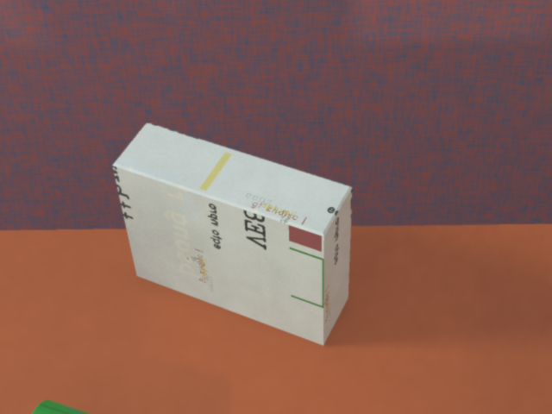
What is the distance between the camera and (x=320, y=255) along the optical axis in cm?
34.8

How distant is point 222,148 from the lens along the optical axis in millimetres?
369

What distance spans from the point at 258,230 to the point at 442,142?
41.9 centimetres

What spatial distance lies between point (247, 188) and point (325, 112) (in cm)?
37.9

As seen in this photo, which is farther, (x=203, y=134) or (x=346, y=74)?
(x=203, y=134)

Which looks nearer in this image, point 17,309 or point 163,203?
point 163,203

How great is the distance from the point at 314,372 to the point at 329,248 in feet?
0.19

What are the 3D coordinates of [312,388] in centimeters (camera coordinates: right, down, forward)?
(1.4, 7.0, 37.7)

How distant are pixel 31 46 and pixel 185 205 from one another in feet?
1.20

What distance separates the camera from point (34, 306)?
407mm

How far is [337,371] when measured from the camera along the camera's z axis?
382 millimetres

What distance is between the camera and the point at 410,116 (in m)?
0.73

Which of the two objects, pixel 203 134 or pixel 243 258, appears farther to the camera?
pixel 203 134

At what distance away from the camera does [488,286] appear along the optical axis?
16.02 inches

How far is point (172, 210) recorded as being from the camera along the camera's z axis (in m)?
0.37

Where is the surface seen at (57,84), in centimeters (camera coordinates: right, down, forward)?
(-15.8, -8.8, 70.9)

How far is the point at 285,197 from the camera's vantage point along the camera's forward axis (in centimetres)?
35.1
